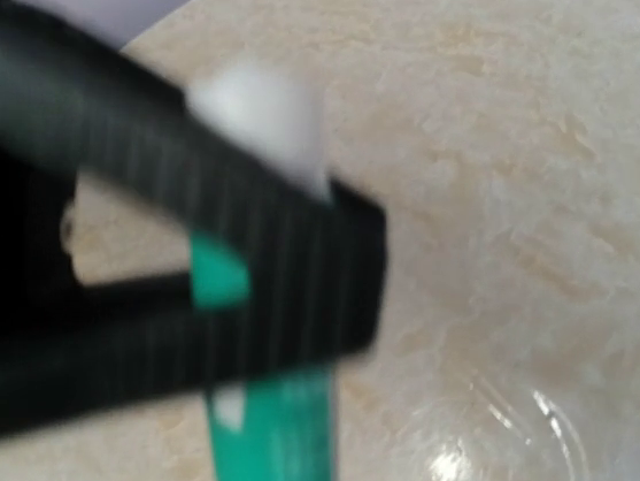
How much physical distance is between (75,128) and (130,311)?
1.68 inches

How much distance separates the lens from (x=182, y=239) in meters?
0.440

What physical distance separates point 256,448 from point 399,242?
338 millimetres

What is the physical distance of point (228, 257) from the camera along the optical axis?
0.212 feet

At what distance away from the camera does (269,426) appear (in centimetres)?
7.2

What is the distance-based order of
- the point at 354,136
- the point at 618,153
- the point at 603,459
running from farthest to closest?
the point at 354,136, the point at 618,153, the point at 603,459

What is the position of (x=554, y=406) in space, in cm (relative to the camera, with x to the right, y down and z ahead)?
(13.6, 9.6, 31.9)

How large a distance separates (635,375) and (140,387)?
1.099 feet

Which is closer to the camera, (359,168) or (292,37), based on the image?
(359,168)

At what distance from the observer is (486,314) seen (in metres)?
0.360

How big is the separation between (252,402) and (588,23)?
1.795 ft

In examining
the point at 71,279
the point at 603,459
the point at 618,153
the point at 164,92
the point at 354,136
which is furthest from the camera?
the point at 354,136

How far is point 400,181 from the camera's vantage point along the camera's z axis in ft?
1.422

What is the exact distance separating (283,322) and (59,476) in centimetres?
36.0

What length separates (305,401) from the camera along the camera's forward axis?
73 millimetres

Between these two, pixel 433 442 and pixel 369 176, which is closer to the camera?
pixel 433 442

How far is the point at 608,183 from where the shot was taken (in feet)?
1.304

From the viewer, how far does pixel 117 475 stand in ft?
1.126

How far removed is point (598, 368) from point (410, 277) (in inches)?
5.20

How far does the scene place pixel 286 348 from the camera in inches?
2.53

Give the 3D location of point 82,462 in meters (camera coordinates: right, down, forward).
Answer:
(-0.155, 0.144, 0.352)

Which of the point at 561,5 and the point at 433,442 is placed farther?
the point at 561,5

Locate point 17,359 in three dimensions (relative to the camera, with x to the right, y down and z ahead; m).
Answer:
(-0.035, 0.014, 0.062)
